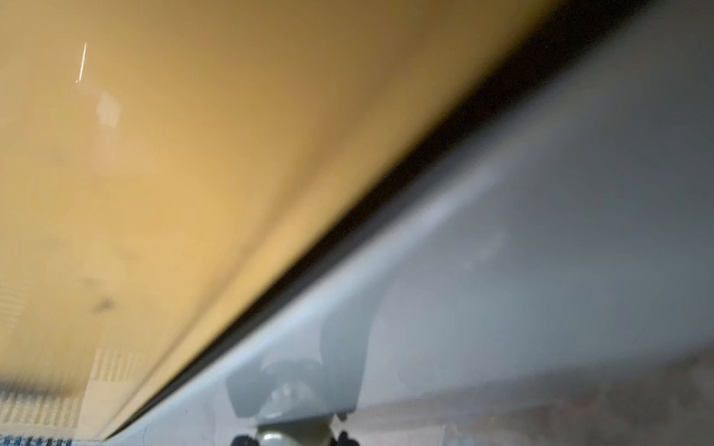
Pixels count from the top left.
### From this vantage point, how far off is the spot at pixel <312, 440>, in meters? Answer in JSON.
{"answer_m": 0.08}

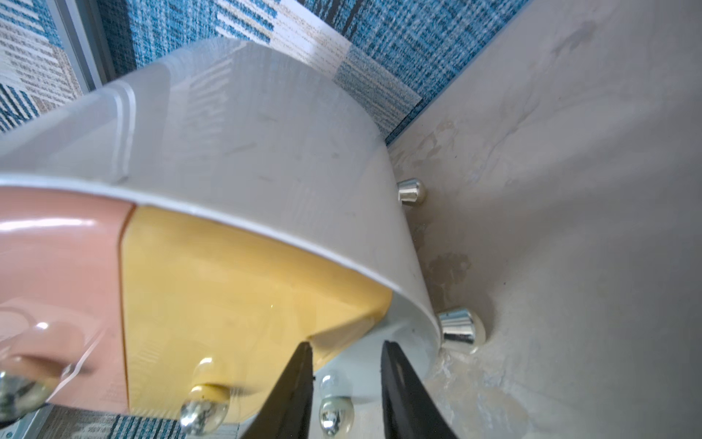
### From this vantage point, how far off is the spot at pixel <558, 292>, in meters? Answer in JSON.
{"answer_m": 0.13}

